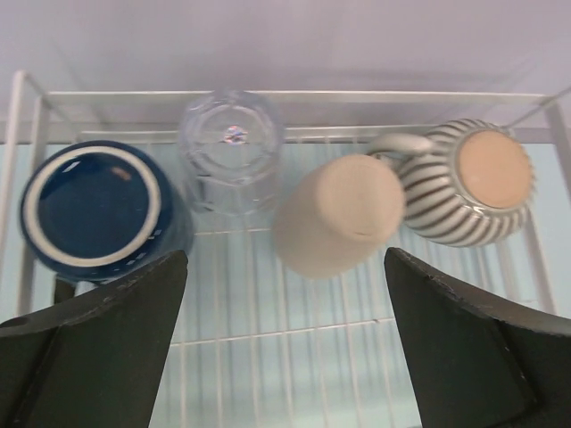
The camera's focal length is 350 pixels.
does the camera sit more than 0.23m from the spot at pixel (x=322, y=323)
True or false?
true

